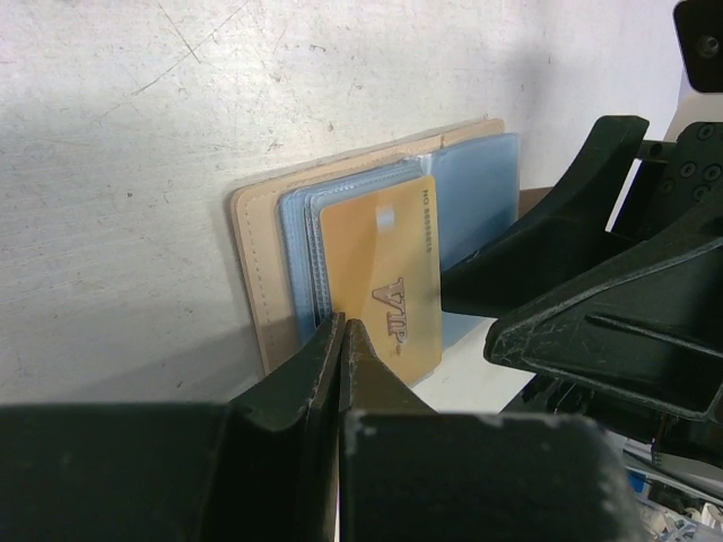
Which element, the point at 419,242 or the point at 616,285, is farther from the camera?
the point at 419,242

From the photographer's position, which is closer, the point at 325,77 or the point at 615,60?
the point at 325,77

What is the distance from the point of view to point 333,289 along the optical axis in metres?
0.15

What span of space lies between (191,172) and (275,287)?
0.04m

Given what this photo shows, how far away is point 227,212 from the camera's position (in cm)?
12.8

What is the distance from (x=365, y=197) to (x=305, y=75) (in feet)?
0.14

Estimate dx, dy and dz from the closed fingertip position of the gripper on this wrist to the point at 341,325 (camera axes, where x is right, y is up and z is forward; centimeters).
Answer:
(0.0, 0.2, -1.5)

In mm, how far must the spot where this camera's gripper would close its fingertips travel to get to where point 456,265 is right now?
65

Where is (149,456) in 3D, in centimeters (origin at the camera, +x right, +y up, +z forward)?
(-1.5, -1.3, 3.2)

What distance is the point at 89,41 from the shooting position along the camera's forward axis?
0.315ft

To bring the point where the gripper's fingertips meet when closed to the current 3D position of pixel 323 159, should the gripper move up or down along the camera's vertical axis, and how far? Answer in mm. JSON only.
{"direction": "up", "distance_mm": 57}

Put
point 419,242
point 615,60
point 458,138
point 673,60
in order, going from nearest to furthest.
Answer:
point 419,242 → point 458,138 → point 615,60 → point 673,60

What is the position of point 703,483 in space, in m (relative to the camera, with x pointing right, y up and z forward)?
(0.505, -0.305, 0.645)

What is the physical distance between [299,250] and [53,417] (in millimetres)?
110

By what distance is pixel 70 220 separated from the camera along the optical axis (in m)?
0.10

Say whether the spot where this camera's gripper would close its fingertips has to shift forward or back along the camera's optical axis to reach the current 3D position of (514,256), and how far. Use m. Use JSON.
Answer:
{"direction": "forward", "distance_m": 0.042}

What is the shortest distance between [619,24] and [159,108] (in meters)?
0.38

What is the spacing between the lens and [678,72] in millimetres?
521

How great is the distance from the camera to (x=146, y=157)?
109 millimetres

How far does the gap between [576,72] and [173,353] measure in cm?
30.8

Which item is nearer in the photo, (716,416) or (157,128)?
(157,128)

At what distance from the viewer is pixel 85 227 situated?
4.01 inches

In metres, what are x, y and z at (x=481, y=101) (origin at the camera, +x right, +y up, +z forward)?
(0.060, 0.086, 0.216)

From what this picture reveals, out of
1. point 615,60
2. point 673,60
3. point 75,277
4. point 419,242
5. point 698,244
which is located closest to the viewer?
point 75,277

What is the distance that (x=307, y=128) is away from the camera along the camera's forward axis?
14.3 centimetres

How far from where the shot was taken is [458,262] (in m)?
0.20

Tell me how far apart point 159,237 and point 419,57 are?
125 millimetres
